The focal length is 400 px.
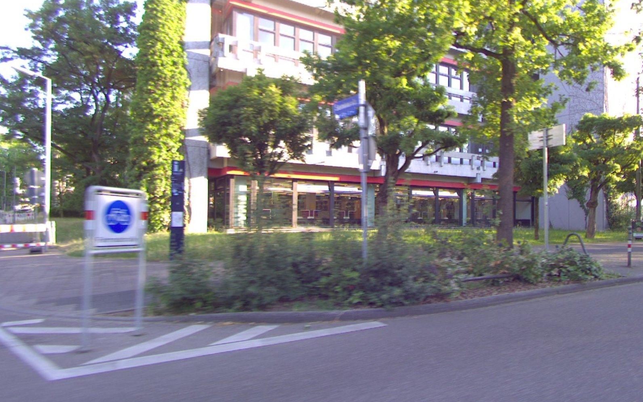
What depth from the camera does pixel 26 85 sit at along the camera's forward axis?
2704cm

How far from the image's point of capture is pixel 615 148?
19618 millimetres

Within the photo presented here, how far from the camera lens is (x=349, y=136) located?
12.5 m

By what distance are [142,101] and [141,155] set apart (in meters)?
2.38

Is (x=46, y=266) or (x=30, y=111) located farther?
(x=30, y=111)

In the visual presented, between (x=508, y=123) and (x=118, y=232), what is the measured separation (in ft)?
24.8

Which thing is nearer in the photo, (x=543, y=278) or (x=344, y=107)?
(x=344, y=107)

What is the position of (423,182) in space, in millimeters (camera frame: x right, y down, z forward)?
(6957, -1228, 26991)

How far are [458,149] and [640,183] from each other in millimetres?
10851

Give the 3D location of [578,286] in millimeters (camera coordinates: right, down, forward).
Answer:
(5153, 1636, 7741)

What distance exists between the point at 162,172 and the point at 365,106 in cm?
1462

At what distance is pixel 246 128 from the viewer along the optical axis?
36.7 ft

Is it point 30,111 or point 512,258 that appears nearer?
point 512,258

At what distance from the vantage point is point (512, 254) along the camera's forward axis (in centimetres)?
753

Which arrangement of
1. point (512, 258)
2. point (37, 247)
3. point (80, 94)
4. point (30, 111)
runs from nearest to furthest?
point (512, 258)
point (37, 247)
point (30, 111)
point (80, 94)

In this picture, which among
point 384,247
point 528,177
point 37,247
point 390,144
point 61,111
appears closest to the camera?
point 384,247

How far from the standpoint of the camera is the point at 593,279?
26.2ft

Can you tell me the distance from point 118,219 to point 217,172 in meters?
17.5

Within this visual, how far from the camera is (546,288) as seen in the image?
23.8 ft

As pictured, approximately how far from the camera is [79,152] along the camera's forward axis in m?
30.7

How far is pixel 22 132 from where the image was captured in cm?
2903

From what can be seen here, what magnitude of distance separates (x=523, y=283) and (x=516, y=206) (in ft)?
96.3

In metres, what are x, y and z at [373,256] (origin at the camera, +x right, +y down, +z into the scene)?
(0.84, 0.85, 6.35)
